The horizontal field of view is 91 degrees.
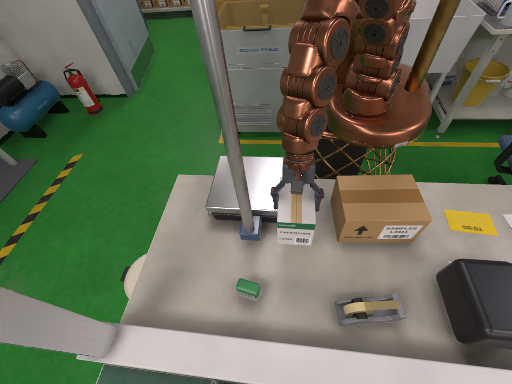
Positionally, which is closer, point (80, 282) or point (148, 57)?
point (80, 282)

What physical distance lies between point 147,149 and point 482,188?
227.5 cm

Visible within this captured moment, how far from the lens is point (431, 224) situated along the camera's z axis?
78.1 cm

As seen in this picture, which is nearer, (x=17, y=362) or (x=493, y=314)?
(x=493, y=314)

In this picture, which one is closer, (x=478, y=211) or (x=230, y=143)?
(x=230, y=143)

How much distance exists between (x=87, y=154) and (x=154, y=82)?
124.2cm

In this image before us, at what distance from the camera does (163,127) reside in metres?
2.438

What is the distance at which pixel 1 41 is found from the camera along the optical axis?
8.026 ft

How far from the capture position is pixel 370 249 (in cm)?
74.8

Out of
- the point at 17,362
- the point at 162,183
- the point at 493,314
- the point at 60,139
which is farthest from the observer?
the point at 60,139

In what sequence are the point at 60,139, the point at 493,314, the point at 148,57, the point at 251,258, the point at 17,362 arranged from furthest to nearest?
the point at 148,57 > the point at 60,139 > the point at 17,362 > the point at 251,258 > the point at 493,314

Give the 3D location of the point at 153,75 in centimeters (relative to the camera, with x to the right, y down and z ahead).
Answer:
(-127.0, -144.4, 310.2)

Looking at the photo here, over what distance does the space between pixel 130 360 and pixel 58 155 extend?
2.463 metres

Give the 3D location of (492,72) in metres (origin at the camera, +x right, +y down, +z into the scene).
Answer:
(1.820, -0.920, 1.926)

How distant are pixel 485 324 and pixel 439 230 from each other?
1.047ft

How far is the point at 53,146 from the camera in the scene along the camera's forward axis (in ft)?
7.863

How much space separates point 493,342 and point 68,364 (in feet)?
5.702

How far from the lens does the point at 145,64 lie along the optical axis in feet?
10.295

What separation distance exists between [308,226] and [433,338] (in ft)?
1.342

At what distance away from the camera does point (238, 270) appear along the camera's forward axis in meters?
0.741

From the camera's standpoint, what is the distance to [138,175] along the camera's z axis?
81.40 inches

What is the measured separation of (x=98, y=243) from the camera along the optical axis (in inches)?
67.09

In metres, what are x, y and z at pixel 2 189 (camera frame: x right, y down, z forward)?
(-2.107, -0.021, 2.080)
